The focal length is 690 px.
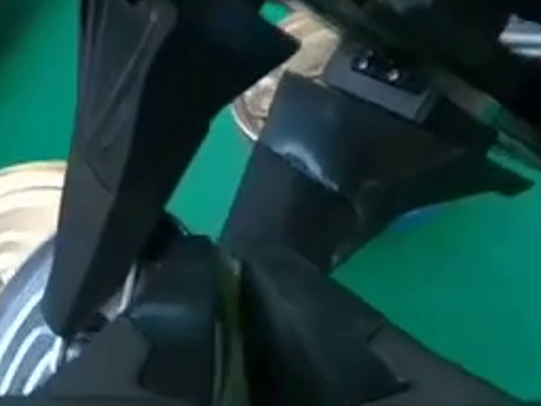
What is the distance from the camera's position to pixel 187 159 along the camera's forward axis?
0.125 metres

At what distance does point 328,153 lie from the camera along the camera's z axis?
157 mm

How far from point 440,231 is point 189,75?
0.510 feet

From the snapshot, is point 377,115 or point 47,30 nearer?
point 377,115

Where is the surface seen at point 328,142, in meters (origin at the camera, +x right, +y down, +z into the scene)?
(0.012, -0.014, 0.158)

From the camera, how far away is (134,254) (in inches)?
5.09

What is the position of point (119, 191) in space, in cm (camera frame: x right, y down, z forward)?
(-2.7, -0.2, 12.1)

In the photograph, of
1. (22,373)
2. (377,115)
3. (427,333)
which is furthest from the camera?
(427,333)

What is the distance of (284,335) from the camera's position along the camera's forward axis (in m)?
0.078

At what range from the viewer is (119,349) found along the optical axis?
6.9cm

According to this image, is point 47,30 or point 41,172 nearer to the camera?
point 41,172

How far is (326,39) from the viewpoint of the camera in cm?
25.3

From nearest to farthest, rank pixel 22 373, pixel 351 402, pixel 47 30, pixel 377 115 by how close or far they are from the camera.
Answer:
1. pixel 351 402
2. pixel 22 373
3. pixel 377 115
4. pixel 47 30

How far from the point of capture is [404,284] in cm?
23.8

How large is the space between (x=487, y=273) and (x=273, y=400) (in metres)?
0.171

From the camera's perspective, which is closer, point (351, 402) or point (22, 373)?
point (351, 402)

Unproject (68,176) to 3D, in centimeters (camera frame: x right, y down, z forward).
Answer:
(-4.0, -0.5, 13.2)

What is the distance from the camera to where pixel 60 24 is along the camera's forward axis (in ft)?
1.217

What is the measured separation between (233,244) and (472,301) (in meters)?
0.101

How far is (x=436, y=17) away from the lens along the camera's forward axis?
118 millimetres

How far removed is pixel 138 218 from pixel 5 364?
0.135 ft

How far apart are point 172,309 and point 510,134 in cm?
10.5
